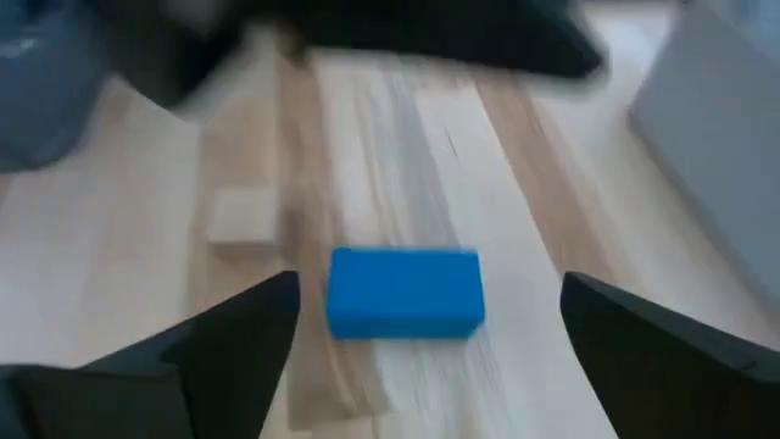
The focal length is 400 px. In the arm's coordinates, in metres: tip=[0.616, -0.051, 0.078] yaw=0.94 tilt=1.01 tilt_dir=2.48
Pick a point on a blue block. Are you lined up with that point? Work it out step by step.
Blue block: at (405, 293)
Where the gripper would land, going straight down: (413, 368)
Offset right in the picture ≈ -0.004 m
Offset up in the picture ≈ 0.018 m
Picture right, in the arm's axes = (cos(yaw), sin(yaw)) = (cos(0.94), sin(0.94)) = (0.590, 0.808)
Picture up, in the arm's axes = (-sin(yaw), cos(yaw)) = (-0.808, 0.590)
Move = offset right × picture right + offset up × picture up = -0.004 × (0.590, 0.808) + 0.018 × (-0.808, 0.590) = (-0.017, 0.007) m
New position = tip + move = (0.616, -0.051) + (-0.017, 0.007) = (0.599, -0.044) m
Length of the move = √((-0.017)² + 0.007²) = 0.018 m
Lined up (within 0.02 m)? 0.018 < 0.02, so yes
